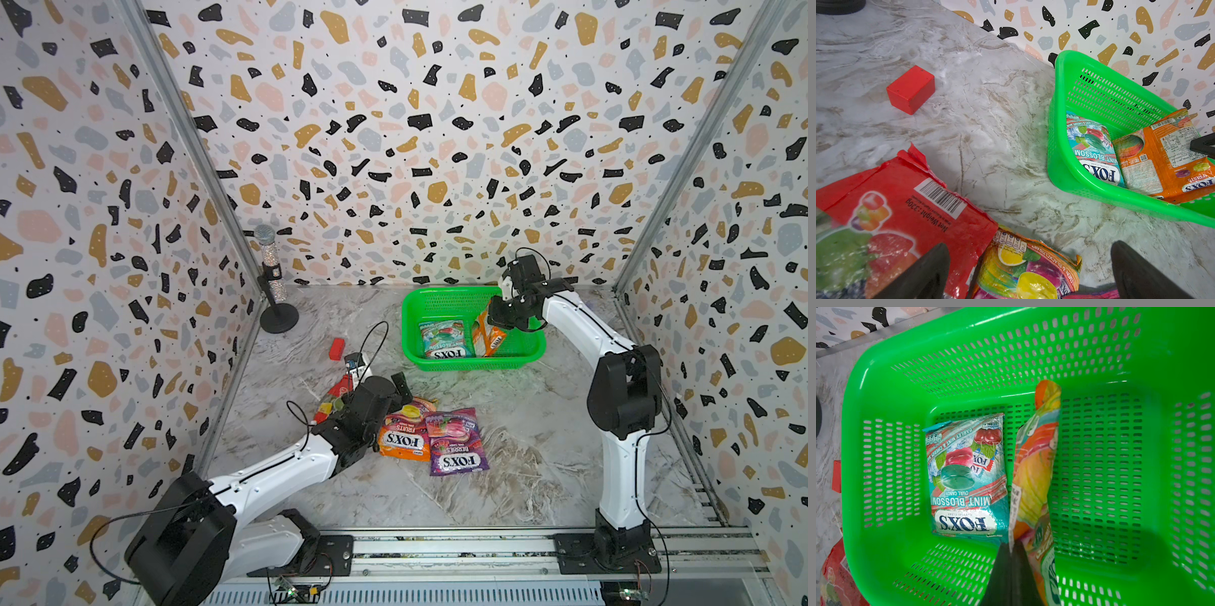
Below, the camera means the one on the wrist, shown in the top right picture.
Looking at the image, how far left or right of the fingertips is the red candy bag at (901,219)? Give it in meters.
0.10 meters to the left
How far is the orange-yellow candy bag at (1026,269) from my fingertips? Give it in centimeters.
about 10 centimeters
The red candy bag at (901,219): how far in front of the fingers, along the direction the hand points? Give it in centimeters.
about 4 centimeters
